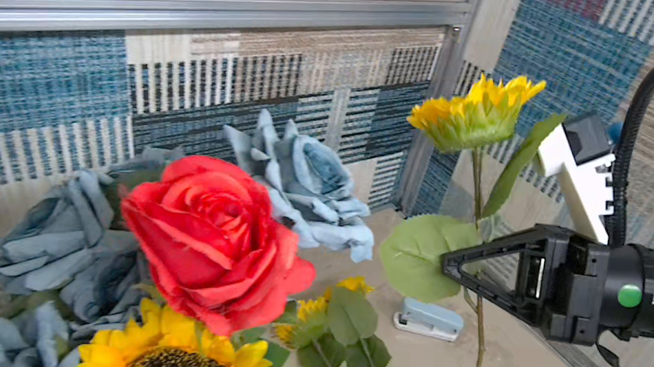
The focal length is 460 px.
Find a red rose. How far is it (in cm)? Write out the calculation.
Position in the image: (223, 255)
Opposite edges: (165, 169), (268, 323)
Apparent size = sqrt((268 - 165)^2 + (323 - 169)^2) = 185 px
True size ≈ 7.8 cm
Depth = focal length * true size / apparent size = 460 * 7.8 / 185 = 19.4 cm
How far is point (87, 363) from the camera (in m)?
0.211
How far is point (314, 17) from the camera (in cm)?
62.4
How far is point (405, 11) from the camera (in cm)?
70.6
